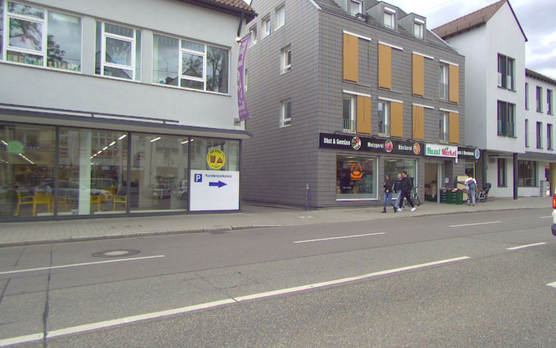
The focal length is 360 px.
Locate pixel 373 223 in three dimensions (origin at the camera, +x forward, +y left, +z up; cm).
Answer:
(1147, -303, -151)

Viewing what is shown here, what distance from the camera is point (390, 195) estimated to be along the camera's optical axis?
52.8ft

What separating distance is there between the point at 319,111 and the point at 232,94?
436cm

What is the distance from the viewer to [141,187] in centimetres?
1658

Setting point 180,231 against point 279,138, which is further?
point 279,138

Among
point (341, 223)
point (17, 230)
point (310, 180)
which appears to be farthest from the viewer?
point (310, 180)

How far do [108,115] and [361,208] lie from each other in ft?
36.0

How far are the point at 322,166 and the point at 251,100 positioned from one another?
753 centimetres

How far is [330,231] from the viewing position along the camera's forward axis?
376 inches

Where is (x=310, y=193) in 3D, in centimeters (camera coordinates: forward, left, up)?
(1686, -149, -90)

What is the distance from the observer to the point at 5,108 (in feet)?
31.6

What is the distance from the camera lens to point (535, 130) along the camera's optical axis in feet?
112

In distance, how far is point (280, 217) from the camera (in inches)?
512

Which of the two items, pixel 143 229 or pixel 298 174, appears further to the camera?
pixel 298 174

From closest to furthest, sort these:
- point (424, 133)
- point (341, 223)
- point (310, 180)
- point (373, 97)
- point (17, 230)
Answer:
point (17, 230), point (341, 223), point (310, 180), point (373, 97), point (424, 133)

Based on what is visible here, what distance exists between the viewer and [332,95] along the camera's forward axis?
17129 mm

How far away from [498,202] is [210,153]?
16.9 meters

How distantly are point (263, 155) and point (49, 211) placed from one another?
11403mm

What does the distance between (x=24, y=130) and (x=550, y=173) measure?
16.8m

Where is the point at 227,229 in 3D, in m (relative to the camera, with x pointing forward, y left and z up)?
(10.32, 1.47, -1.55)

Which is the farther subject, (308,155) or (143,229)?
(308,155)

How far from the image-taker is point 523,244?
7562mm

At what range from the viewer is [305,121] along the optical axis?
56.6 feet
